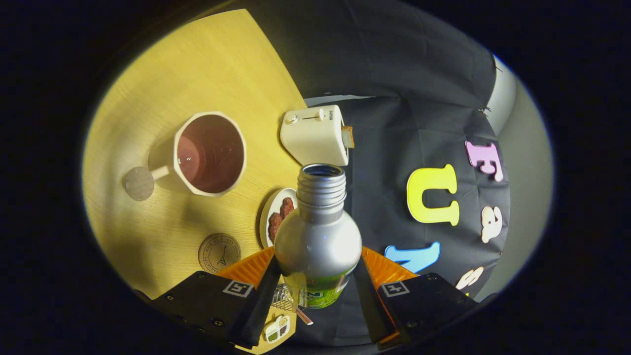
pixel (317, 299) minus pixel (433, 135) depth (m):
-0.600
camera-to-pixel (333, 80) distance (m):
0.749
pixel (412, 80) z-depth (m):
0.637
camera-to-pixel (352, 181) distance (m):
0.727
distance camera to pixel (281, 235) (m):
0.103
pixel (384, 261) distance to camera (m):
0.106
